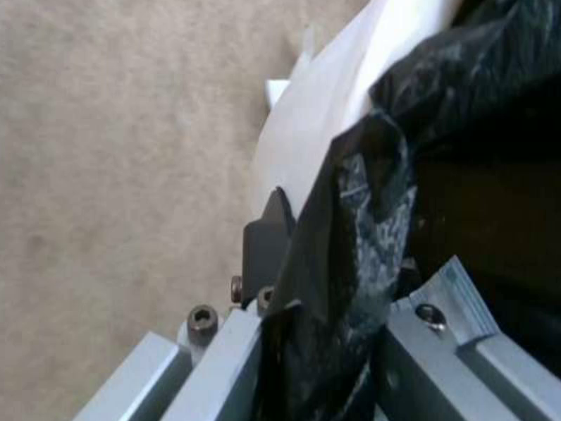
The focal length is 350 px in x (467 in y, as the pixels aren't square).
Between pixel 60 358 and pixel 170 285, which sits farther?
pixel 170 285

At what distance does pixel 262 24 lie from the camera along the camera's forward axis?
0.728 meters

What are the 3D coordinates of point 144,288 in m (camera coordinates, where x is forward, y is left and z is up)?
(0.404, 0.162, -0.070)

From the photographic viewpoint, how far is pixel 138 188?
43.0 cm

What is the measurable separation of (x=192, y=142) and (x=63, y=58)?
0.182 metres

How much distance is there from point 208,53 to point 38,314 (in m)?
0.400

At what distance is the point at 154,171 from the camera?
45.3 cm

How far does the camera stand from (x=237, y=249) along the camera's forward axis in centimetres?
52.1

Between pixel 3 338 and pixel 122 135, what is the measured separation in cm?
21.4

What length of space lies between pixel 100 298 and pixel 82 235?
0.182 feet

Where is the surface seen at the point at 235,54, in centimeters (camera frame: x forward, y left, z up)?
(63.7, 8.4, 21.6)

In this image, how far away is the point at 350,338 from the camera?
8.5cm

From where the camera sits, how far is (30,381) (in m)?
0.301

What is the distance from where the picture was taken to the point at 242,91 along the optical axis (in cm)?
62.6

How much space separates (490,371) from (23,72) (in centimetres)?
45.6

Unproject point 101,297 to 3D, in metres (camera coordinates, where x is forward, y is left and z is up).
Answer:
(0.365, 0.195, -0.071)

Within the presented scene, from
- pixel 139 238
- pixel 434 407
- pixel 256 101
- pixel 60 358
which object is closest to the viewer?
pixel 434 407

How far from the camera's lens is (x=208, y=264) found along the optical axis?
0.478m

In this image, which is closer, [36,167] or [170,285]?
[36,167]

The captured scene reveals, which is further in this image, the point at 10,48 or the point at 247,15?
the point at 247,15

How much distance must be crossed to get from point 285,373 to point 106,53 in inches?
18.12

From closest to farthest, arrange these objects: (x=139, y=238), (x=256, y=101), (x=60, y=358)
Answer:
1. (x=60, y=358)
2. (x=139, y=238)
3. (x=256, y=101)

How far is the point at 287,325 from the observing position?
9.3cm
